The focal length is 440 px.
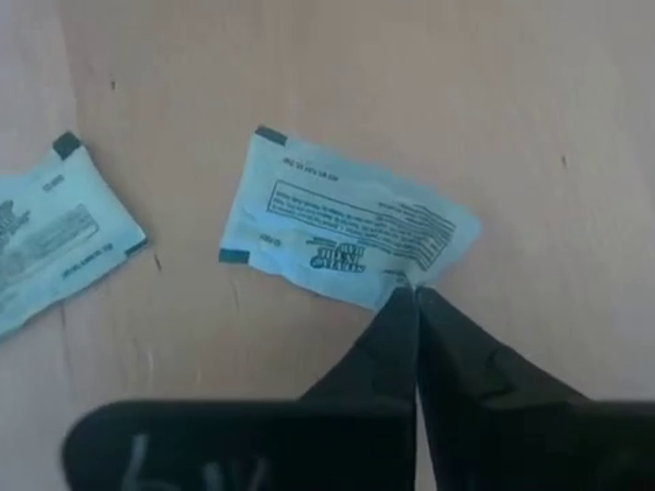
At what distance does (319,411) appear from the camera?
3.6cm

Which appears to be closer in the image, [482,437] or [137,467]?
[137,467]

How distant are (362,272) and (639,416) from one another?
0.090 meters

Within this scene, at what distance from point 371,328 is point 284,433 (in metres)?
0.051

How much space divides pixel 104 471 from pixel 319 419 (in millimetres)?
18

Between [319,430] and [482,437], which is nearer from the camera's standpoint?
[319,430]

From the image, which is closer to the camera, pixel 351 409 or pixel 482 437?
pixel 351 409

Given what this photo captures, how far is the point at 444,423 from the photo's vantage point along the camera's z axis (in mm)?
78

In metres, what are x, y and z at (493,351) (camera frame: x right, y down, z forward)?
(0.028, 0.018, 0.072)

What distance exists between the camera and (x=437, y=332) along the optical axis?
0.269 feet

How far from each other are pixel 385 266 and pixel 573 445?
0.087 m

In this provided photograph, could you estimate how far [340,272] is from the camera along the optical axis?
12.2 centimetres

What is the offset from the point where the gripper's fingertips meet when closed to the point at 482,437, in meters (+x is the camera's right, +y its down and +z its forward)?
(0.000, 0.008, -0.050)

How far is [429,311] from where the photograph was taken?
0.093 metres

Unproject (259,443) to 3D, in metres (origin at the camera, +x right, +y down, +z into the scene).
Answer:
(-0.005, 0.016, 0.036)

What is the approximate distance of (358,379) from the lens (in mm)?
65

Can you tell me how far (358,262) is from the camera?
121mm

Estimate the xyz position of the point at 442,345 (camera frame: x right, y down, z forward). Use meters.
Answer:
(0.021, 0.018, 0.078)

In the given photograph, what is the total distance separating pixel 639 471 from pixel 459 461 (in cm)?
4.0

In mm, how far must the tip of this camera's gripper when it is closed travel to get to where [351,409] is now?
75

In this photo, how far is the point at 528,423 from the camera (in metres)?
0.046

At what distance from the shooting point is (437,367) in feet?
0.261
